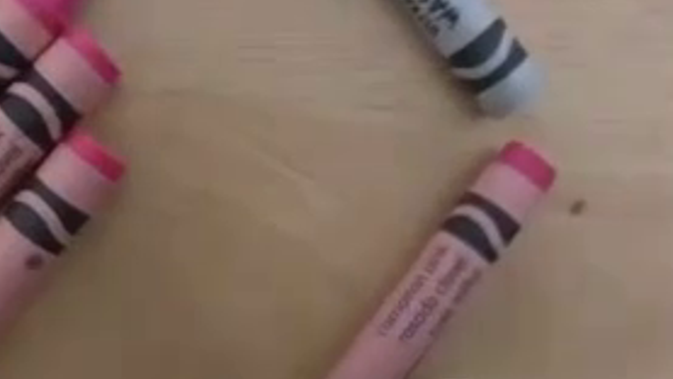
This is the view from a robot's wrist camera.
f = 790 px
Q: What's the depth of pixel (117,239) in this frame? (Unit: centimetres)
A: About 10.0 cm
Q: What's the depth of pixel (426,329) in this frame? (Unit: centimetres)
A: About 10.3 cm
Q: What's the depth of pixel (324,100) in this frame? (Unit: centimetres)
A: About 10.5 cm
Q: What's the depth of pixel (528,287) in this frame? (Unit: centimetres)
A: About 11.2 cm
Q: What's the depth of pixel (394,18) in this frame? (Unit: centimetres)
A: About 10.7 cm
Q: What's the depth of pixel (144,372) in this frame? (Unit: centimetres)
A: About 10.1 cm
